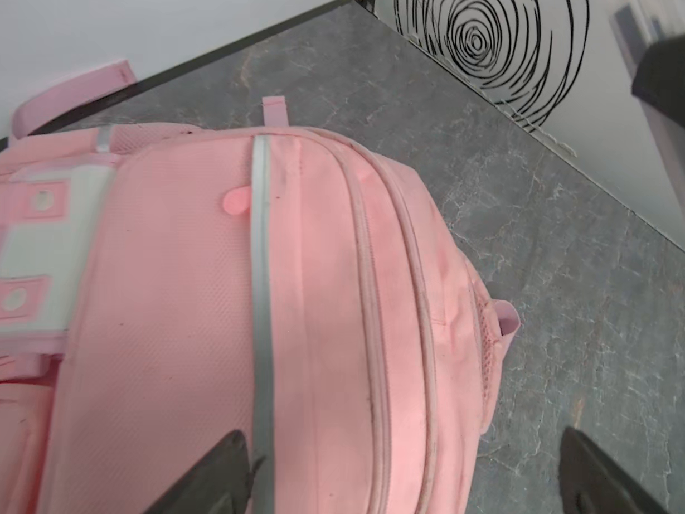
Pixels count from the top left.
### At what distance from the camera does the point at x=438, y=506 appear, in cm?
19.8

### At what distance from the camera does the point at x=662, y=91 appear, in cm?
9.6

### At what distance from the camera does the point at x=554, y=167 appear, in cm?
42.7

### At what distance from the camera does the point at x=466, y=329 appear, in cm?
24.4

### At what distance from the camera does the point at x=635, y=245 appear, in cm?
38.0

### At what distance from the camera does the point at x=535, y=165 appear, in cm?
42.7

